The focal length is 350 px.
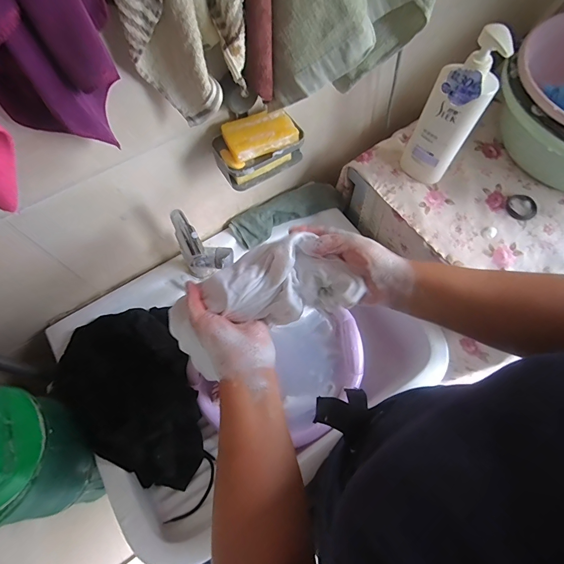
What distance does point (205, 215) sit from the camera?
0.721 meters

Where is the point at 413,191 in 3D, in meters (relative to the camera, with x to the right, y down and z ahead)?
(0.255, -0.176, 0.689)

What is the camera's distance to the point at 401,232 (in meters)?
0.686

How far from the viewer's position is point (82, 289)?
69.0 cm

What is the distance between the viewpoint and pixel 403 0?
1.328 feet

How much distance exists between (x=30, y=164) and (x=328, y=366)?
1.942 ft

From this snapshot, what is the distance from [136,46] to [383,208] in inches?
19.36

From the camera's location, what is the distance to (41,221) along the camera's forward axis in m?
0.529

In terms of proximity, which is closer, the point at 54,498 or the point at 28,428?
the point at 28,428

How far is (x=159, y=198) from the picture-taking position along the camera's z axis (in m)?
0.622

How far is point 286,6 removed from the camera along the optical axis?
0.384 metres

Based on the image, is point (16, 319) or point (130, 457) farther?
point (16, 319)

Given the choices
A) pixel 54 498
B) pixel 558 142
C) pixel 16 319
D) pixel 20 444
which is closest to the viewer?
pixel 20 444

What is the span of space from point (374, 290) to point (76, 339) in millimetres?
567

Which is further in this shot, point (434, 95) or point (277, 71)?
point (434, 95)

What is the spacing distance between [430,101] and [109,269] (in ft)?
2.164

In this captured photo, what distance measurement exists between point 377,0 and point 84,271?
0.619m

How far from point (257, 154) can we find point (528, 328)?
41.1 centimetres

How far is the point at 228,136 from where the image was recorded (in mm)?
540

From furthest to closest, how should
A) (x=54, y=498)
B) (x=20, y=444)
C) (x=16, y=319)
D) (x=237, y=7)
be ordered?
(x=16, y=319) → (x=54, y=498) → (x=20, y=444) → (x=237, y=7)

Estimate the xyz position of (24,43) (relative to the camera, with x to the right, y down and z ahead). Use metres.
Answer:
(-0.214, -0.198, 0.294)

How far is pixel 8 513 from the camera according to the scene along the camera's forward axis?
44.7cm

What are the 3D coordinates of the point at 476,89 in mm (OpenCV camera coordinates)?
(283, -281, 516)
